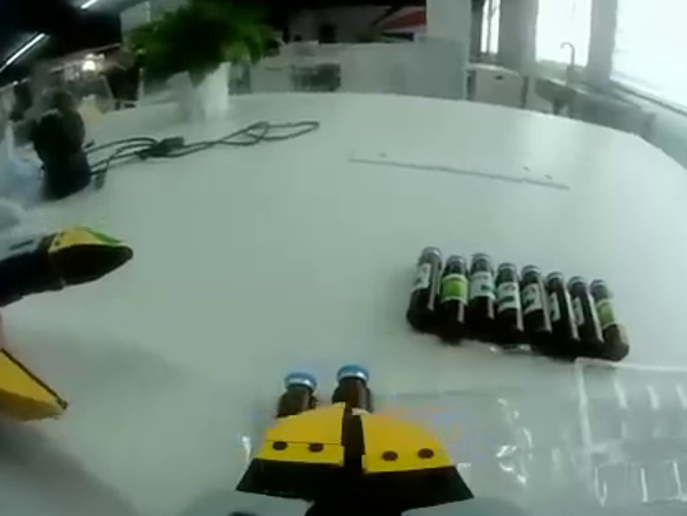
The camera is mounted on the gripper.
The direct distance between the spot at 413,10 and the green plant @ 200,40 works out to 474.0 cm.
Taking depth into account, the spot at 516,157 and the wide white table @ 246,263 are 41.9 cm apart.
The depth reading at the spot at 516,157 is 46.6 cm.
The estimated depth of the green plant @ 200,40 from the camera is 60.7 cm.
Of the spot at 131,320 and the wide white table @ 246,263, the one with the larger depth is the wide white table @ 246,263.
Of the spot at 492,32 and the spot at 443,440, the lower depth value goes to the spot at 443,440.
